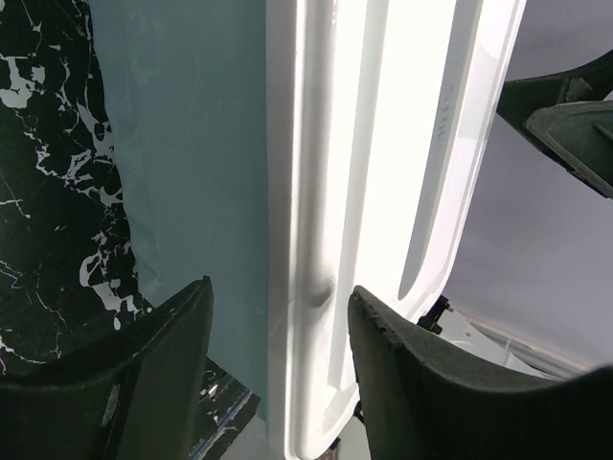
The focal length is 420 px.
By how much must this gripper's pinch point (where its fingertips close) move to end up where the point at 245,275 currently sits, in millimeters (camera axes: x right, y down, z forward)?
(-15, 0, 21)

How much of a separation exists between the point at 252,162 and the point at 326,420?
0.134 m

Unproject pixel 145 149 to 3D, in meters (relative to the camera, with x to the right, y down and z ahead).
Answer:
(-0.080, -0.040, 0.202)

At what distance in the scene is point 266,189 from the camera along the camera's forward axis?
5.50 inches

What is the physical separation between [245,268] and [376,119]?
0.252 feet

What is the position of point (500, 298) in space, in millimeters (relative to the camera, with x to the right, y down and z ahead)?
(360, 128, 787)

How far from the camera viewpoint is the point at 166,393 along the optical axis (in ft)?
0.288

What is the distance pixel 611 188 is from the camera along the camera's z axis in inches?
10.38

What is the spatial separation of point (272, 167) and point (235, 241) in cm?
5.2

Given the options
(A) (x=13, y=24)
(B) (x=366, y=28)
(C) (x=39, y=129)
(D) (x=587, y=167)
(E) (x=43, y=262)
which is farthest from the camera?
(D) (x=587, y=167)

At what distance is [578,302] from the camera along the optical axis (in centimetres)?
70.7

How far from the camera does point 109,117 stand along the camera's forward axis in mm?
222

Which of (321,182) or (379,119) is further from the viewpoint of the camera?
(379,119)

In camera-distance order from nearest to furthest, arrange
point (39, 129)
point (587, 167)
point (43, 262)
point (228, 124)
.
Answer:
point (228, 124), point (39, 129), point (43, 262), point (587, 167)

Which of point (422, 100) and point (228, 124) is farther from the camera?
point (422, 100)

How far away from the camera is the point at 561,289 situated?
0.710 metres

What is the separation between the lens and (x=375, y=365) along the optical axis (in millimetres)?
103

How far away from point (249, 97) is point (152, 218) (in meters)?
0.118

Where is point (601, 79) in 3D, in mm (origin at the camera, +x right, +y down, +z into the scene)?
(217, -111, 315)

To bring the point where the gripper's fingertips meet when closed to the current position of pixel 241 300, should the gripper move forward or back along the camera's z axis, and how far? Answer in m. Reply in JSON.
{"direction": "forward", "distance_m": 0.030}

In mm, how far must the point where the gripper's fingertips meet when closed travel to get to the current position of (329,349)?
46

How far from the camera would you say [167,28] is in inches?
6.18

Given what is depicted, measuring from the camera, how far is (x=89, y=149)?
21.9cm

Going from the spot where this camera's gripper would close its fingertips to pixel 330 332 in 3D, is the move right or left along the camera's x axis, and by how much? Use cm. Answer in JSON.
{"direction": "right", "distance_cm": 2.1}

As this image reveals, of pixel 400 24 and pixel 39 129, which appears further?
pixel 39 129

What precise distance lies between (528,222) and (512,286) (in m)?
0.138

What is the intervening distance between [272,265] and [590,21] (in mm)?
561
